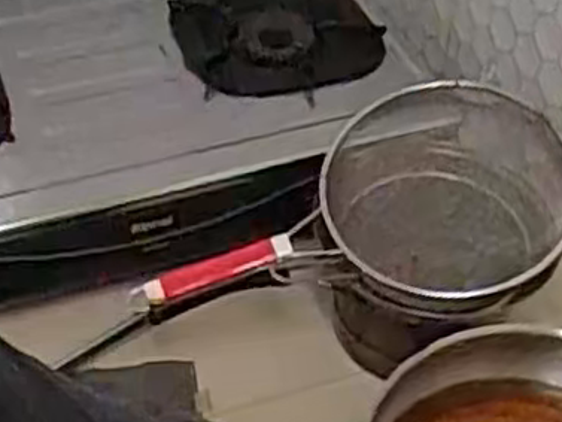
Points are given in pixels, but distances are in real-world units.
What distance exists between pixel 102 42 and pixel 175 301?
355 millimetres

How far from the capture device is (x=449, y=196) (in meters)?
0.98

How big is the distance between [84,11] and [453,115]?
41.5 centimetres

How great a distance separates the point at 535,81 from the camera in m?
1.08

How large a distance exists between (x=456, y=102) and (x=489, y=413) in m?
0.35

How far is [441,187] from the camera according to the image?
0.98 metres

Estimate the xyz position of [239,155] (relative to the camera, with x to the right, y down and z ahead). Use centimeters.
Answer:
(-4.1, -5.5, 100.6)

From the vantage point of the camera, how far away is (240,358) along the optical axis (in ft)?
3.19

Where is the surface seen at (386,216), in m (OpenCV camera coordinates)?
(0.102, 0.006, 0.980)

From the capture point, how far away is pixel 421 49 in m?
1.19

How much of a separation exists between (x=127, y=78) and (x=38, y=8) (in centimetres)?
16.4

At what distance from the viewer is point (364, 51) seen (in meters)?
1.11

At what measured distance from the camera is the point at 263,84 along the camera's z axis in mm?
1129

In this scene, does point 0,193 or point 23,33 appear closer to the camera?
point 0,193

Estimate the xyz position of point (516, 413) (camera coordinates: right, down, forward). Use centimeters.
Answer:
(16.7, 14.4, 72.3)

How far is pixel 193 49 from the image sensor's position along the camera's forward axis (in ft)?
3.72

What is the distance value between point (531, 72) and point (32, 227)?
0.54m

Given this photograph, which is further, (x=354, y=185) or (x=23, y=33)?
(x=23, y=33)

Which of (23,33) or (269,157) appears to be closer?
(269,157)

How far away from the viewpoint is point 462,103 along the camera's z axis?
98.3 centimetres

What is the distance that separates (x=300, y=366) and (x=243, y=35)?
358mm
